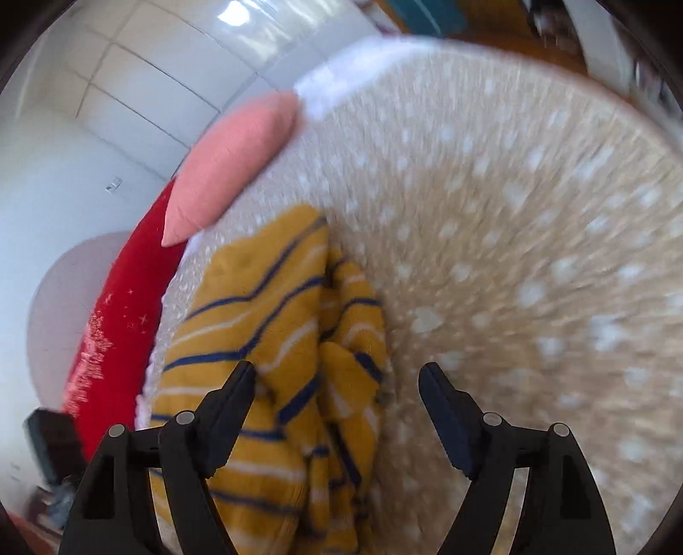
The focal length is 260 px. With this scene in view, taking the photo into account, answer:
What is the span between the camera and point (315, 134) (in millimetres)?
379

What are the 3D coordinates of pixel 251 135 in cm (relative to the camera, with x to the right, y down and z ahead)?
(-14.9, -27.5, 37.8)

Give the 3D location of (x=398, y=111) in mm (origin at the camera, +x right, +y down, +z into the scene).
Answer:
(72, -213, 246)

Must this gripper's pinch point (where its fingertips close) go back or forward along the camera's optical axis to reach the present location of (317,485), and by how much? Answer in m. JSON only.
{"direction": "back", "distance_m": 0.034}

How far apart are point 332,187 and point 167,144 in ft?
7.374

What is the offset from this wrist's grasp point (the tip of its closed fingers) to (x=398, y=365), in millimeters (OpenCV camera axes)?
(33, 3, 8)

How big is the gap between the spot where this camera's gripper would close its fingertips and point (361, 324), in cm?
3.0

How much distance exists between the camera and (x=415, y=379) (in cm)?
12.7

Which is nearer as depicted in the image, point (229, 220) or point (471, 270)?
point (471, 270)

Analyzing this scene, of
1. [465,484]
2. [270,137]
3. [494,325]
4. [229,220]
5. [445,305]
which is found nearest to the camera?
[465,484]

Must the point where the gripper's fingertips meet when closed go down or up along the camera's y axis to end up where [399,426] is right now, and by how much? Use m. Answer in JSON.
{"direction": "down", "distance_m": 0.032}

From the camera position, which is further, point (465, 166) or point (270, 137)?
point (270, 137)

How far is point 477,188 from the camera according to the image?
5.66 inches

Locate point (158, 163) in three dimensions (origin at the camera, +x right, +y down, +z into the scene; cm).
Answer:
(-157.9, -115.4, 170.4)

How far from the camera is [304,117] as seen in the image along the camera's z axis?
0.495 meters

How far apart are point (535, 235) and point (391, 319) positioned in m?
0.098

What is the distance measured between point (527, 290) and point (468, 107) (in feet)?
0.613

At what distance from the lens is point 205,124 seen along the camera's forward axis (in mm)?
1543

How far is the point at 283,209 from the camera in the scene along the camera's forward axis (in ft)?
1.031

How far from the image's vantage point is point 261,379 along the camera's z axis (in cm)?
12.5

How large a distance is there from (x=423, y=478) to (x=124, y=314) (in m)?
0.741

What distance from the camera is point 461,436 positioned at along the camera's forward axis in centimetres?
6.7

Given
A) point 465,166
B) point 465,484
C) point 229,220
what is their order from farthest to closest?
point 229,220 > point 465,166 > point 465,484

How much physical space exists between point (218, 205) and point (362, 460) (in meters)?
0.540

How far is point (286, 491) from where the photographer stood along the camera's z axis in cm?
9.0

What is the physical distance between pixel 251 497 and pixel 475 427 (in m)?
0.097
